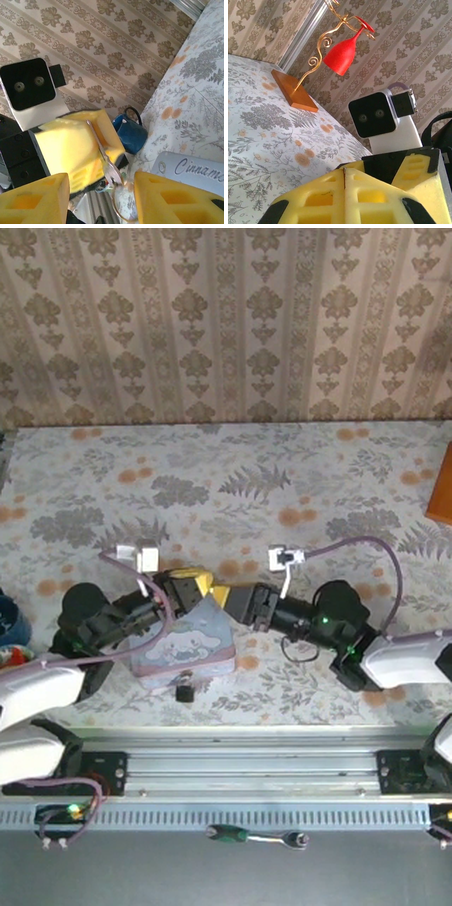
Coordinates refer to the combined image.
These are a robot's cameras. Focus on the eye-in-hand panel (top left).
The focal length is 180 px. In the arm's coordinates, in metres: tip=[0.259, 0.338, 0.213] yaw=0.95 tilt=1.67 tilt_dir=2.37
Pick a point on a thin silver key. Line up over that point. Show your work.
Thin silver key: pixel (106, 156)
Going straight down, the gripper lands at: (101, 181)
Gap right in the image: about 0.007 m
Gap up in the image: about 0.012 m
Image right, in the arm's axes = (cos(yaw), sin(yaw)) = (cos(0.95), sin(0.95)) = (0.582, 0.813)
Image up, in the arm's axes = (-sin(yaw), cos(yaw)) = (-0.813, 0.582)
Move = gap right * image right + gap up * image up = 0.007 * (0.582, 0.813) + 0.012 * (-0.813, 0.582) = (-0.006, 0.013) m
Target = tip + move = (0.259, 0.338) + (-0.006, 0.013) = (0.253, 0.351) m
Distance to move = sqrt((-0.006)^2 + 0.013^2) = 0.014 m
Lined up to begin with (within 0.02 m)? 0.014 < 0.02, so yes
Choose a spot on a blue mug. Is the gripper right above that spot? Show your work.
Blue mug: pixel (129, 134)
Going straight down, the gripper lands at: (101, 181)
Gap right in the image: about -0.056 m (measured in the arm's xy plane; from this camera angle, the point appears right of the landing spot)
Gap up in the image: about 0.357 m
Image right, in the arm's axes = (cos(yaw), sin(yaw)) = (cos(0.95), sin(0.95)) = (0.582, 0.813)
Image up, in the arm's axes = (-sin(yaw), cos(yaw)) = (-0.813, 0.582)
Move = gap right * image right + gap up * image up = -0.056 * (0.582, 0.813) + 0.357 * (-0.813, 0.582) = (-0.323, 0.162) m
Target = tip + move = (0.259, 0.338) + (-0.323, 0.162) = (-0.064, 0.500) m
Distance to move = sqrt((-0.323)^2 + 0.162^2) = 0.361 m
Lined up (within 0.02 m)? 0.361 >= 0.02, so no
